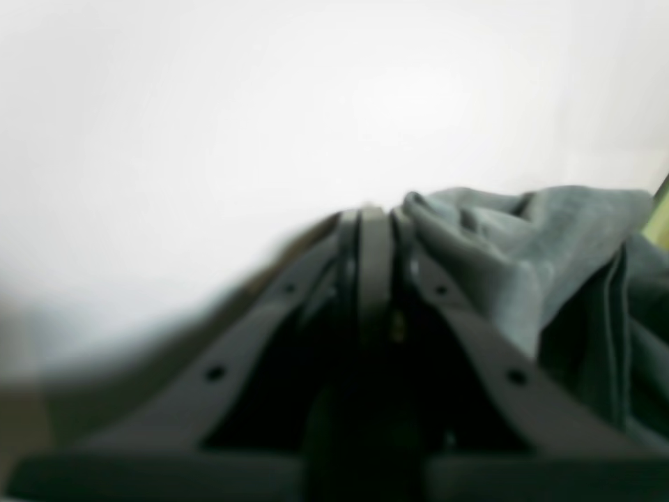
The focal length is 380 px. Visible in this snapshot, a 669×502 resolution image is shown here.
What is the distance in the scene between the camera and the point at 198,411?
0.193ft

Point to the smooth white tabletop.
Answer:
(191, 104)

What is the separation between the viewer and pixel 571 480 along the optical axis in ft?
0.129

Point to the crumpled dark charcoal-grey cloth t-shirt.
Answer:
(540, 258)

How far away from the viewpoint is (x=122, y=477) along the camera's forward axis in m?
0.043

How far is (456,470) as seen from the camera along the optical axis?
41mm

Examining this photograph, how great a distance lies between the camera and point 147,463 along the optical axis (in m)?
0.044

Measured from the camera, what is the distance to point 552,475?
4.0 cm
